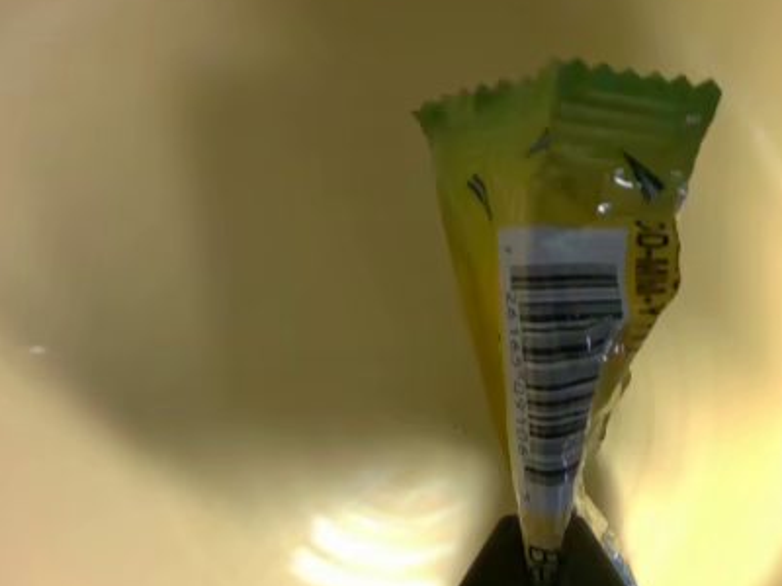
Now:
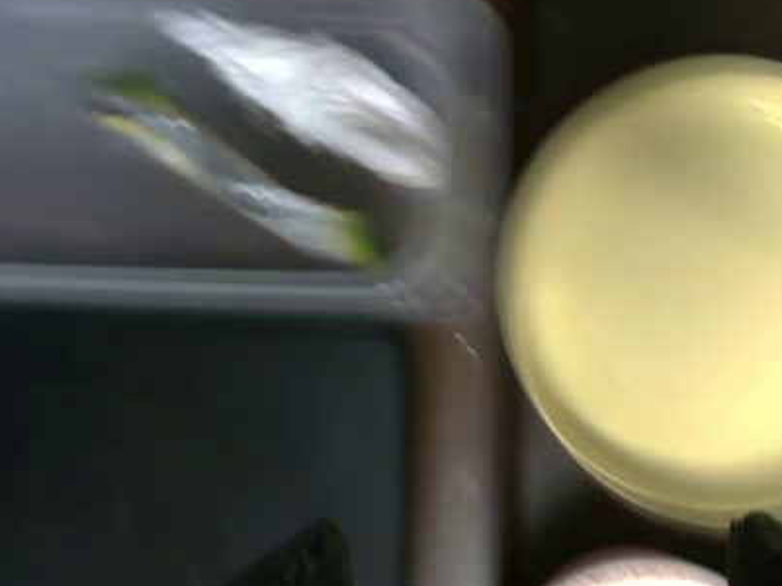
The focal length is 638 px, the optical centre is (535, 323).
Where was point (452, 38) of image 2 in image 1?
out of view
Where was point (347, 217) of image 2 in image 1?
out of view
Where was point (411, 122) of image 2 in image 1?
out of view
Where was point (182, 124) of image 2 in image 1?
out of view
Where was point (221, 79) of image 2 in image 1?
out of view
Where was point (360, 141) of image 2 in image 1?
out of view
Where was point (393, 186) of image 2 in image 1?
out of view
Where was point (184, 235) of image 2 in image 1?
out of view
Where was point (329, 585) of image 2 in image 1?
on the gripper
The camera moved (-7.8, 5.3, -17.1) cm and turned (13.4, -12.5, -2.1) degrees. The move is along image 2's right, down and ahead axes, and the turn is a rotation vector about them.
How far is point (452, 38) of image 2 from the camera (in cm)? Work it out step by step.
Match in image 1: out of view, so can't triangulate
Estimated depth ≈ 26.9 cm
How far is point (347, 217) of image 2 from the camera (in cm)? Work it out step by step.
Match in image 1: out of view, so can't triangulate
Estimated depth ≈ 26.9 cm
